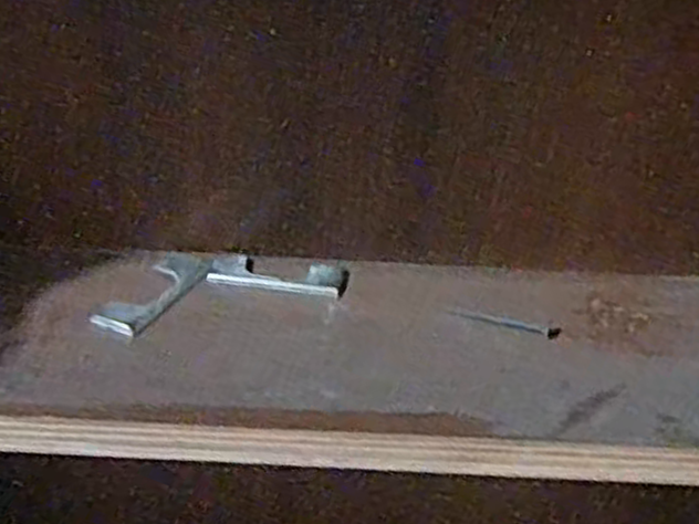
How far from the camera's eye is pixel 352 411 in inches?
13.56

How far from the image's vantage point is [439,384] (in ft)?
1.196

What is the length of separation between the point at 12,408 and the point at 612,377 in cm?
24.6

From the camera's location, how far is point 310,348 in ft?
1.253

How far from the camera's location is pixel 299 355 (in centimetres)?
37.8

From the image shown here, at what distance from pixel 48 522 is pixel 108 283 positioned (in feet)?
0.587

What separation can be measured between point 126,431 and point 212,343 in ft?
0.206

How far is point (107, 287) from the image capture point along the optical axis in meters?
0.402

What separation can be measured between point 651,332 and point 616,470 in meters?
0.086

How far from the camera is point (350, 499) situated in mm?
558

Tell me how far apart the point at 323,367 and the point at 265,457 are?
4.8cm

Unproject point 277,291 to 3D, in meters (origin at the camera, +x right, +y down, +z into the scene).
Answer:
(-0.035, 0.014, 0.415)

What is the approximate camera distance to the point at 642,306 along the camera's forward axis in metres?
0.427

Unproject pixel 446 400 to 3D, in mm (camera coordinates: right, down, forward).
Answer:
(38, 57, 356)

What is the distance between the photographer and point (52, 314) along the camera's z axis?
38.5cm

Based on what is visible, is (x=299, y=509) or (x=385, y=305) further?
(x=299, y=509)

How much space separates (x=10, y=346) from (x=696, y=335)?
0.307m

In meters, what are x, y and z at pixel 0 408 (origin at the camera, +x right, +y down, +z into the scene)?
(-0.138, 0.058, 0.335)

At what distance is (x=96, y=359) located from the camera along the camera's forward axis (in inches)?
14.39
